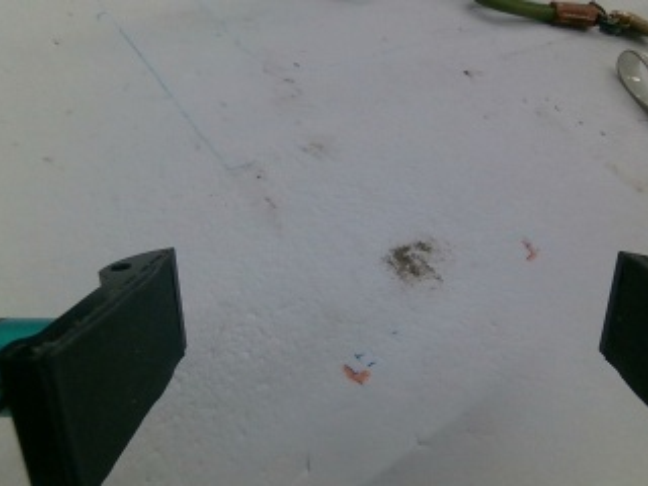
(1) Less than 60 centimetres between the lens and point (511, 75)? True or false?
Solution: True
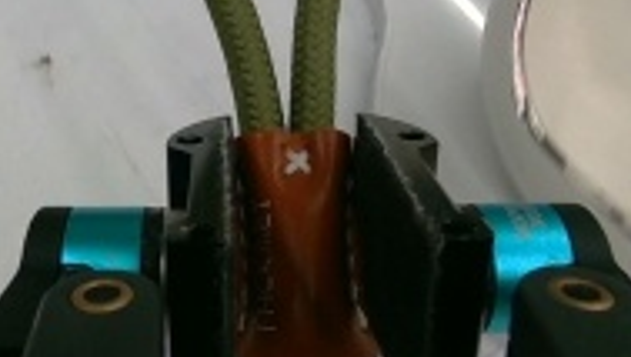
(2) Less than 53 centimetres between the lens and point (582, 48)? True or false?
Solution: True
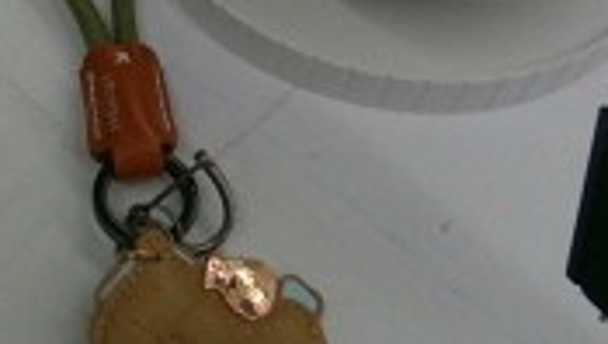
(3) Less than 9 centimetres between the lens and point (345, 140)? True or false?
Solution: False
